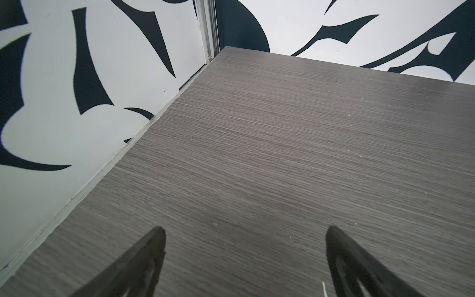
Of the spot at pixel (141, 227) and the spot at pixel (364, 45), the spot at pixel (141, 227) is lower.
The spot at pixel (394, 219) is 0.000 m above the table.
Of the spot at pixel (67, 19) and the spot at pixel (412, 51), the spot at pixel (67, 19) is higher.
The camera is 0.168 m above the table.
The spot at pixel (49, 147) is 0.017 m above the table.
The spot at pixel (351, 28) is 0.056 m above the table.
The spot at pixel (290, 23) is 0.056 m above the table.
